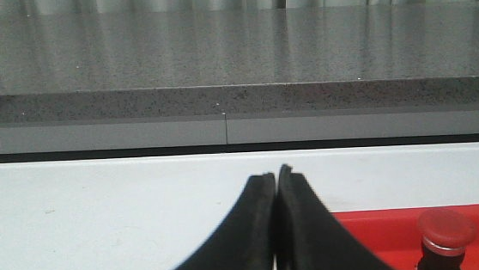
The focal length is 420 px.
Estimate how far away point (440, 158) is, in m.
0.543
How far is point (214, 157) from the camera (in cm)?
55.9
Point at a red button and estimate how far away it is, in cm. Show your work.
Location: (445, 242)
Endpoints: (421, 231), (475, 231)
Size in the image = 475 - 421 = 54 px
Actual size ~ 3.5 cm
Depth = focal length * actual size / size in the image = 420 * 3.5 / 54 = 27.2 cm
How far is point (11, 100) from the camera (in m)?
0.534
